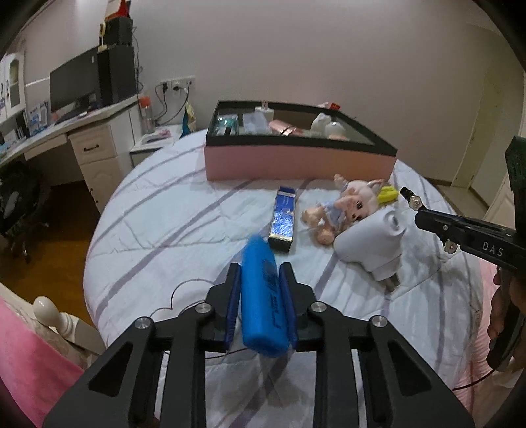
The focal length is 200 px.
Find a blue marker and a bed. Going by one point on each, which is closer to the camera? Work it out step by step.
Blue marker: at (263, 296), depth ≈ 8.6 cm
Bed: at (184, 211), depth ≈ 19.1 cm
Comparison: 8.6 < 19.1
Closer: blue marker
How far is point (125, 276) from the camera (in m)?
0.130
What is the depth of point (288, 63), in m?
1.047
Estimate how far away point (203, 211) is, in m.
0.194
